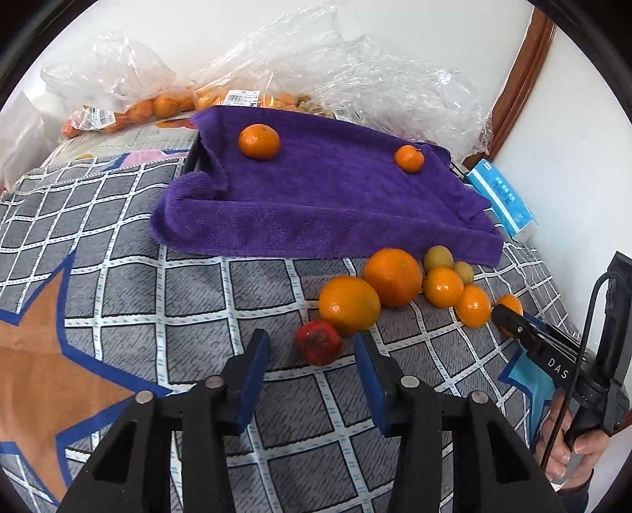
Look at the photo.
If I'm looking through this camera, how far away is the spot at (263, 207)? 132 millimetres.
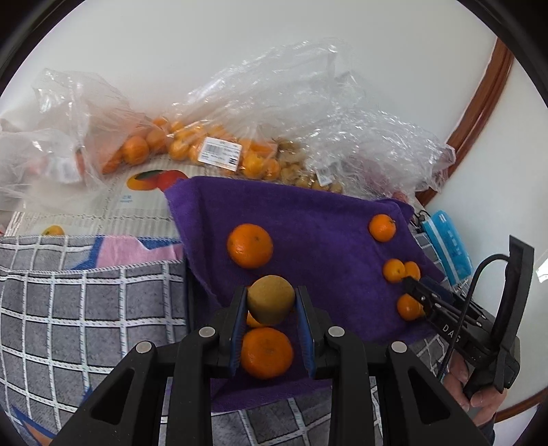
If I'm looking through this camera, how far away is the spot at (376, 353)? 66 millimetres.
